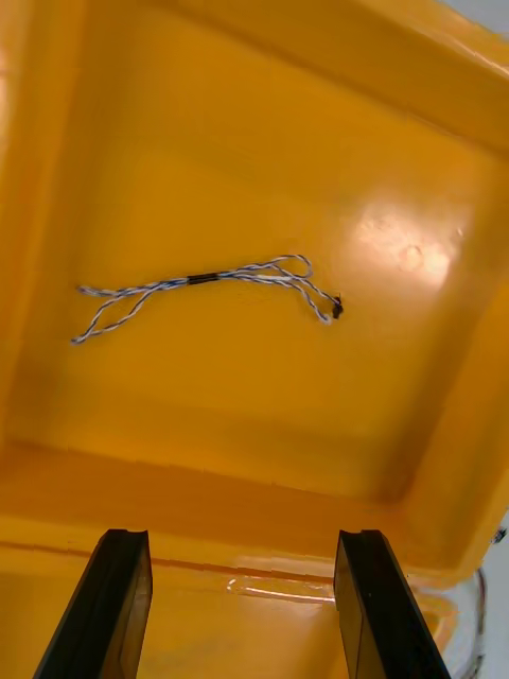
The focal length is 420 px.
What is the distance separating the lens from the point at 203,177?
9.70 inches

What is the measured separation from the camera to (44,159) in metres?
0.220

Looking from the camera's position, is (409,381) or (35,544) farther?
(409,381)

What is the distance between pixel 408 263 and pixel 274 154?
116 millimetres

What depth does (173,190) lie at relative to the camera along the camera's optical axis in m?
0.245

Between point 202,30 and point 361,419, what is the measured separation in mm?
266

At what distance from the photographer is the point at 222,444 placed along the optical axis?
0.962 ft

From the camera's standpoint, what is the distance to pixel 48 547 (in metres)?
0.219

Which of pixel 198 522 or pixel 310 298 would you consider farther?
pixel 310 298

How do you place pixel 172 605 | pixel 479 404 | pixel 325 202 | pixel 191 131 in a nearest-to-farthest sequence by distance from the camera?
pixel 191 131 → pixel 325 202 → pixel 479 404 → pixel 172 605

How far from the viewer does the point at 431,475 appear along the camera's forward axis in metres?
0.315

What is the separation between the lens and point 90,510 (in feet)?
0.766

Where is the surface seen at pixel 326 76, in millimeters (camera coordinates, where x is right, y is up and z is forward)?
(47, 153, 242)

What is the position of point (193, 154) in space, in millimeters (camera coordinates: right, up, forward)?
(-30, 107, 242)

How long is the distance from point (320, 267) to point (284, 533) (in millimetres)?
171

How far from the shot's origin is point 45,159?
0.221 meters

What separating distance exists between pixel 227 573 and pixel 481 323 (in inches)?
9.51

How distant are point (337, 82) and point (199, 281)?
14.3cm

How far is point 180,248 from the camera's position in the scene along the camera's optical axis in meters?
0.254

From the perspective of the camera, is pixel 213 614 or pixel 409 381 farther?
pixel 213 614

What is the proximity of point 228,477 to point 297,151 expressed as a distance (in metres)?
0.223

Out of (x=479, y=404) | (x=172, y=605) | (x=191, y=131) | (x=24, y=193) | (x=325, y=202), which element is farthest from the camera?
(x=172, y=605)

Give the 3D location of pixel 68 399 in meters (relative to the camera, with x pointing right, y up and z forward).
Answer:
(-0.113, -0.038, 0.266)
